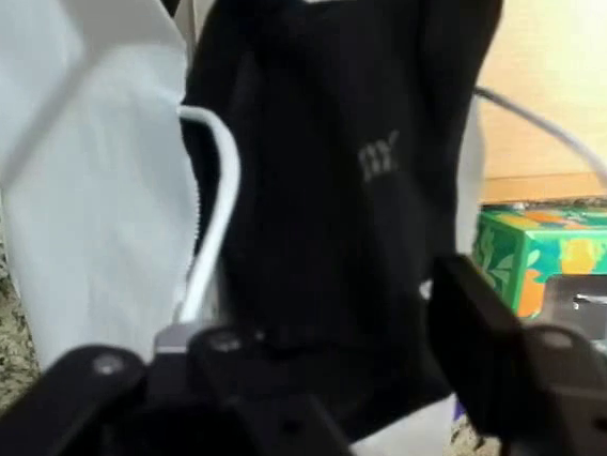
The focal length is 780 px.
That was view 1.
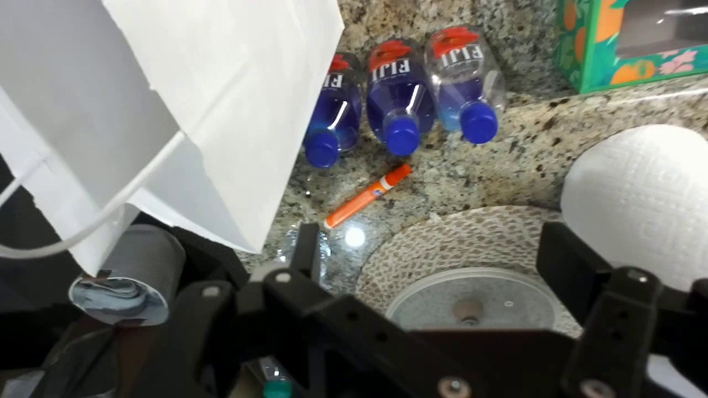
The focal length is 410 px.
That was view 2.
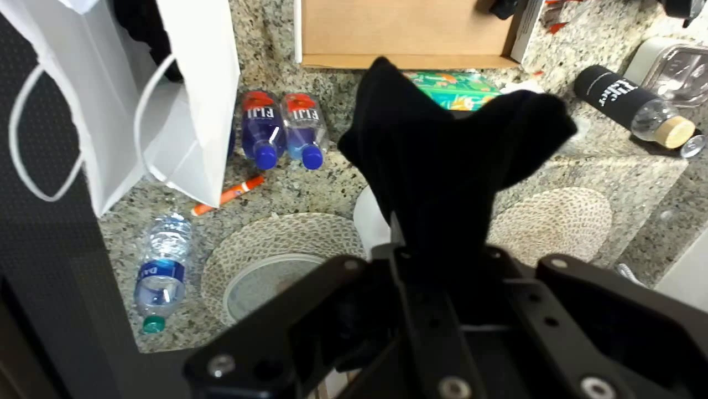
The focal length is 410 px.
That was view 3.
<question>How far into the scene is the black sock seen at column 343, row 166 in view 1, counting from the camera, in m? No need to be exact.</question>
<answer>0.17m</answer>
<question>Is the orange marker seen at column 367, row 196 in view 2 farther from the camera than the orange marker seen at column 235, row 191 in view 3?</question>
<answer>no</answer>
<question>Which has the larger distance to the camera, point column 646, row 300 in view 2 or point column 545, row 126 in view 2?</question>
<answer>point column 545, row 126 in view 2</answer>
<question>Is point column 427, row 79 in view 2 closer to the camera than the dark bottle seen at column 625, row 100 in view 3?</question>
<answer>yes</answer>
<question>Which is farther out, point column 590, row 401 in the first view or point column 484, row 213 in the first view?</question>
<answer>point column 484, row 213 in the first view</answer>
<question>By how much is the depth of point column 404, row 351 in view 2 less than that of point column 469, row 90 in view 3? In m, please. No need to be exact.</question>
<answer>0.61m</answer>
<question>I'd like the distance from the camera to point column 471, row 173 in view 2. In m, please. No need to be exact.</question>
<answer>0.45m</answer>
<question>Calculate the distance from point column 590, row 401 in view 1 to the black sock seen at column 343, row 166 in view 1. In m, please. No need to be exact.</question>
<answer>0.08m</answer>
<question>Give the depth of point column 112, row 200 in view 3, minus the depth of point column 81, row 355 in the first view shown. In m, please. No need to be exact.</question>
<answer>0.28m</answer>
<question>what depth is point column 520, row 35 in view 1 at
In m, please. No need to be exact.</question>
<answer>0.65m</answer>
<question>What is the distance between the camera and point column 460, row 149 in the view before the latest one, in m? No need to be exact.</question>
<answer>0.44m</answer>
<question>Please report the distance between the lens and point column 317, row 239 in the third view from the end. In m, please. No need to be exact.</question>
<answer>0.17m</answer>
